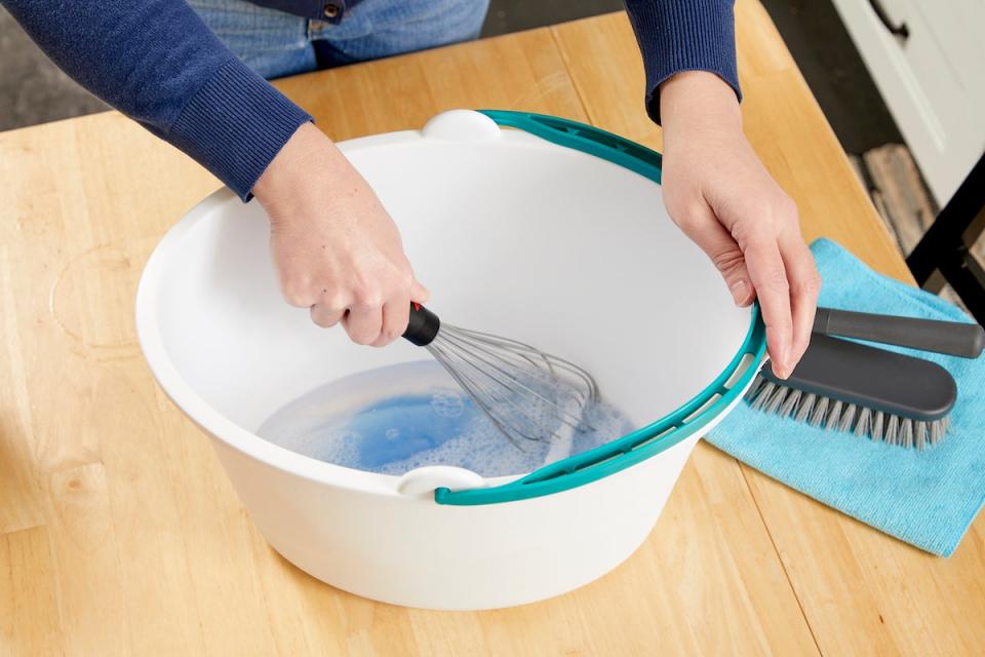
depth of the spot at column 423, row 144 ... 999 mm
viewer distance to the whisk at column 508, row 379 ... 1101 mm
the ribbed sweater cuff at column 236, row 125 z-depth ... 899 mm
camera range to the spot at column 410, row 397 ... 1116 mm
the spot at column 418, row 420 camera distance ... 1099 mm
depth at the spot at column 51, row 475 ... 1033 mm
